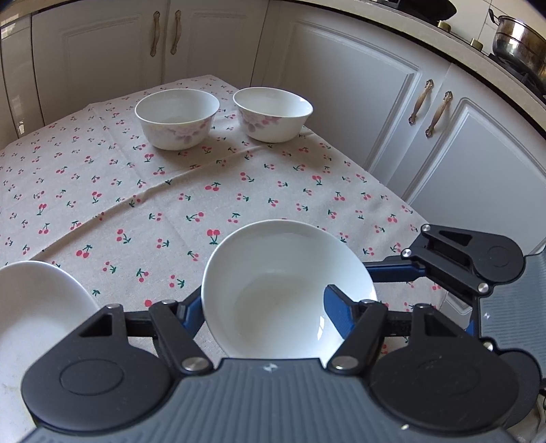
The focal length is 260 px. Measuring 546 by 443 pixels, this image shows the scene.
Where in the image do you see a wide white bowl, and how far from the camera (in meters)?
[287,290], 0.171 meters

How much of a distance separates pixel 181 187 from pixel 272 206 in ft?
0.326

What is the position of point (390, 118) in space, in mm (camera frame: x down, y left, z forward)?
(-311, -338, 610)

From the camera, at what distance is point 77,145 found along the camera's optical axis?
0.895 ft

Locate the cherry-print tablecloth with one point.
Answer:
[205,191]

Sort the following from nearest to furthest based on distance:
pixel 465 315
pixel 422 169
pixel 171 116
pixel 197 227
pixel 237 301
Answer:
1. pixel 237 301
2. pixel 197 227
3. pixel 171 116
4. pixel 422 169
5. pixel 465 315

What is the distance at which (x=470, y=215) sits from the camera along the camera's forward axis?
1.752ft

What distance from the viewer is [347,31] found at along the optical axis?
0.540 m

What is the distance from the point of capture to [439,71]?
43.0 centimetres

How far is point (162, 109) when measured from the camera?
303 mm

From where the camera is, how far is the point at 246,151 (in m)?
0.318

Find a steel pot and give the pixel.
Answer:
[519, 44]

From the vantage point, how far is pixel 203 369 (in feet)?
0.195

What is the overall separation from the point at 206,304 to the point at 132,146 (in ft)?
0.882

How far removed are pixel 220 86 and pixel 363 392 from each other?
1.770 ft

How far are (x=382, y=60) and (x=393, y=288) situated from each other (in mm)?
626

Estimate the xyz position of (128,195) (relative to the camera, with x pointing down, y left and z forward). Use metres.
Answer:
(-0.036, 0.150, 0.238)

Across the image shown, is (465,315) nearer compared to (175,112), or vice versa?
(175,112)

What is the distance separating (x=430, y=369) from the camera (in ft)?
0.165
